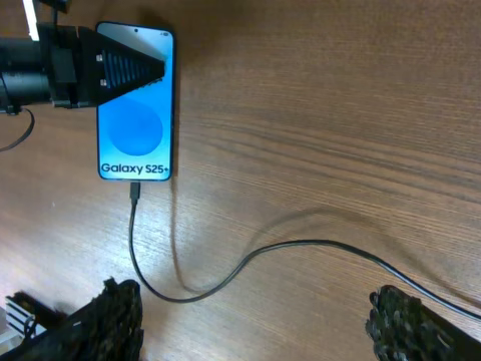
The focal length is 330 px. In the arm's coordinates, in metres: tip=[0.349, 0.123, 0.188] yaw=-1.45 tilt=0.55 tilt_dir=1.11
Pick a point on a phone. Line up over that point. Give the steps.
Phone: at (136, 115)
Spot straight below the gripper: (372, 193)
Offset right in the image: about -0.242 m
Offset up in the image: about 0.068 m
Image right, in the arm's axes = (cos(yaw), sin(yaw)) = (cos(-1.45), sin(-1.45)) = (0.121, -0.993)
Image up, in the arm's axes = (-sin(yaw), cos(yaw)) = (0.993, 0.121)
Move = offset right * image right + offset up * image up = -0.242 * (0.121, -0.993) + 0.068 * (0.993, 0.121) = (0.038, 0.249) m
New position = tip + move = (0.349, 0.123) + (0.038, 0.249) = (0.387, 0.372) m
Distance to move = sqrt(0.038^2 + 0.249^2) = 0.252 m
Already lined up (within 0.02 m)? 0.252 >= 0.02, so no
